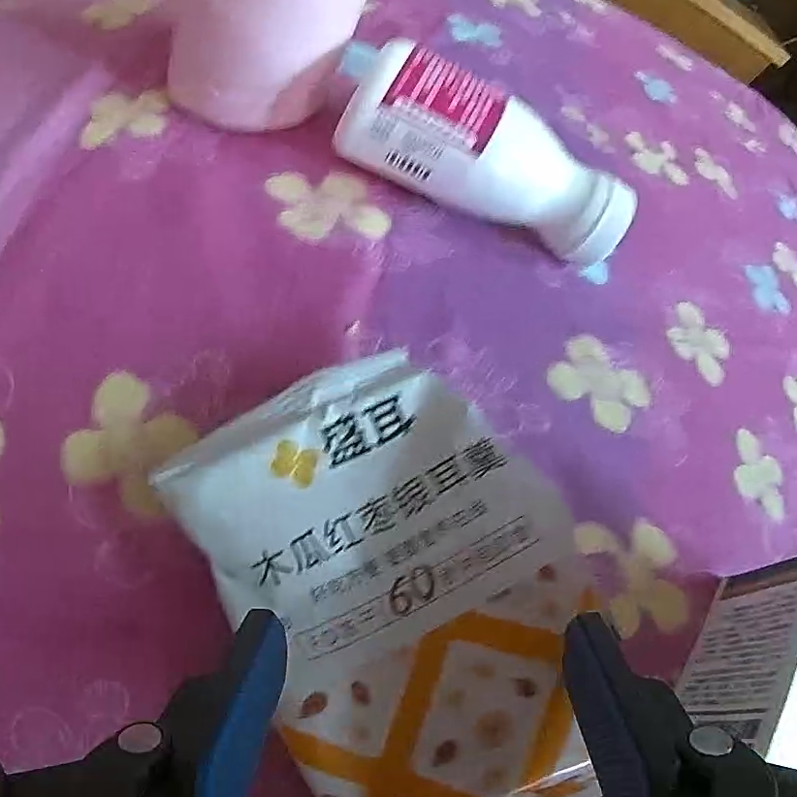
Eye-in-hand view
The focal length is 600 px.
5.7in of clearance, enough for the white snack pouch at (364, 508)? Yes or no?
Yes.

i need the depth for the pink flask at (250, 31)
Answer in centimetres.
14.9

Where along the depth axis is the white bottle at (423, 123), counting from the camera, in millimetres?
168

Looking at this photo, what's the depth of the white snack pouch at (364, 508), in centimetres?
14.1

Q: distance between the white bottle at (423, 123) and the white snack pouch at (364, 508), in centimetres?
12.6

